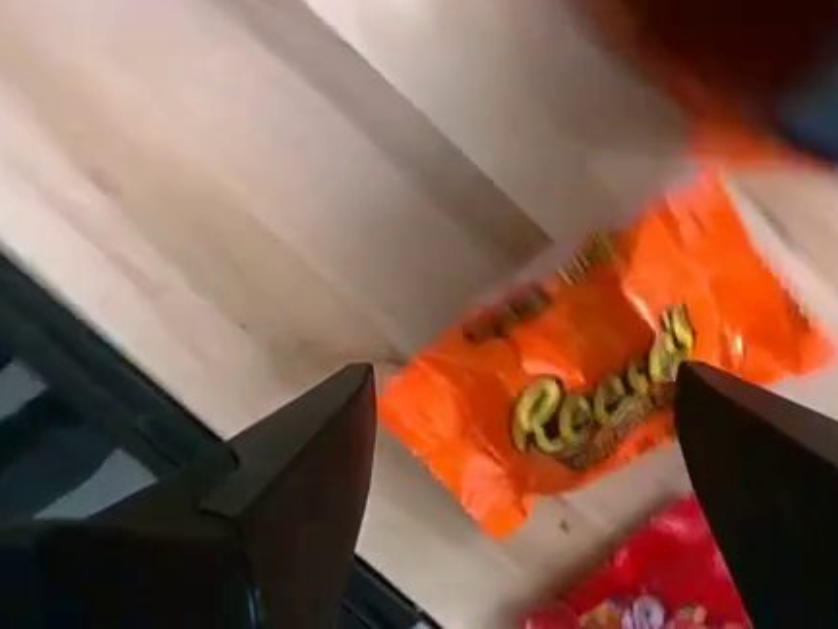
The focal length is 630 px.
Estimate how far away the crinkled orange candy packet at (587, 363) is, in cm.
13.4
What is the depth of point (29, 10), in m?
0.142
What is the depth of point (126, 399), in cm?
16.2
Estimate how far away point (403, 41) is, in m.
0.136
